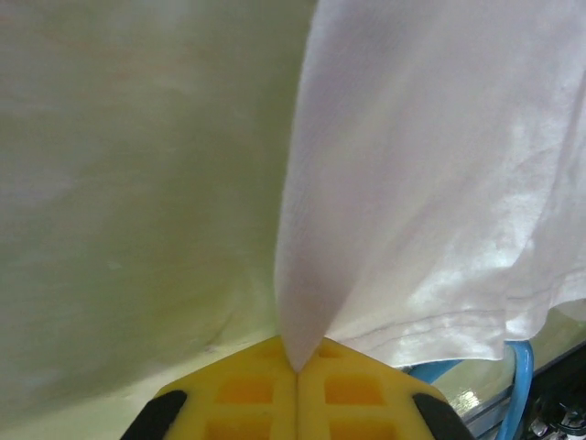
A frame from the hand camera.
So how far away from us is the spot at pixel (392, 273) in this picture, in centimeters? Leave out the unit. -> 11.6
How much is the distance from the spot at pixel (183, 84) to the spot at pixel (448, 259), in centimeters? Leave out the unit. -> 10.7
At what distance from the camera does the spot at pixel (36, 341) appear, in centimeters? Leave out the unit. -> 7.4
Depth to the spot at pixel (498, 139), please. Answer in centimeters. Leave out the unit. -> 12.1
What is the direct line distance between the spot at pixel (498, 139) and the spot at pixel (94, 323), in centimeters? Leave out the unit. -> 13.1
